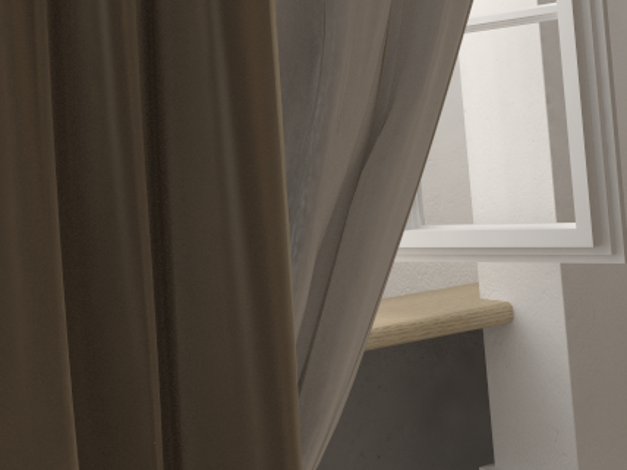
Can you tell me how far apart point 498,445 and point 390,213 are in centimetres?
84

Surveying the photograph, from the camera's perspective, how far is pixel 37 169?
1.04m

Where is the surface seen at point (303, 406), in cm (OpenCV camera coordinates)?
(-1, 15, 120)

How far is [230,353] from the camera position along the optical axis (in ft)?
3.46

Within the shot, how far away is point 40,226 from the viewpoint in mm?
1041

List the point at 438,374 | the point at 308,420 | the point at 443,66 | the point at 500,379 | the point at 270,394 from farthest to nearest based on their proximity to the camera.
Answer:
1. the point at 438,374
2. the point at 500,379
3. the point at 443,66
4. the point at 308,420
5. the point at 270,394

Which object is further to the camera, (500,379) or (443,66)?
(500,379)

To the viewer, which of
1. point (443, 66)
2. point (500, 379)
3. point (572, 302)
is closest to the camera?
point (443, 66)

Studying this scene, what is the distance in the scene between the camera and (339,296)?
1209mm

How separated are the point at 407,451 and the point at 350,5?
3.55 ft

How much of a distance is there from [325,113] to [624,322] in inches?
32.5

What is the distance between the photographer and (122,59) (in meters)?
1.03

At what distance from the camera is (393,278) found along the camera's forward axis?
2083mm

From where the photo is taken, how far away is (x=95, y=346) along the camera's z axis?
1.08 metres

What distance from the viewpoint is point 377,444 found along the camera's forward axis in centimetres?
208

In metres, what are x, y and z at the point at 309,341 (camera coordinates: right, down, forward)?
(0.00, 0.10, 1.24)

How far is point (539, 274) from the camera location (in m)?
1.83

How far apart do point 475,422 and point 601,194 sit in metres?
0.69

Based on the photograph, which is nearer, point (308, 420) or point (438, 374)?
point (308, 420)

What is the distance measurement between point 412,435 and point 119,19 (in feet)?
4.02

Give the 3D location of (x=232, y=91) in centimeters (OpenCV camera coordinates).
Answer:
(-6, -11, 103)

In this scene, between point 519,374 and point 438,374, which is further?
point 438,374

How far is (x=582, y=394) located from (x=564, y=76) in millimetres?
478
